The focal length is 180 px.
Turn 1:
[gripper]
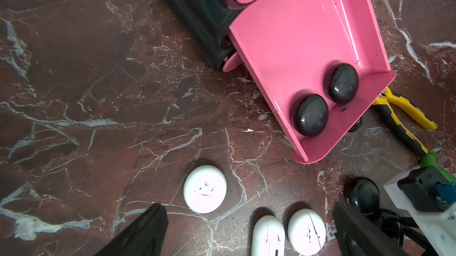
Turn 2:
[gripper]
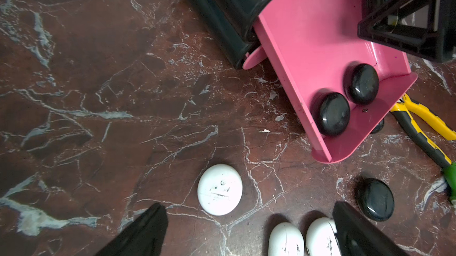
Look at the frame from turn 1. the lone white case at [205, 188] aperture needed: 1.9 inches
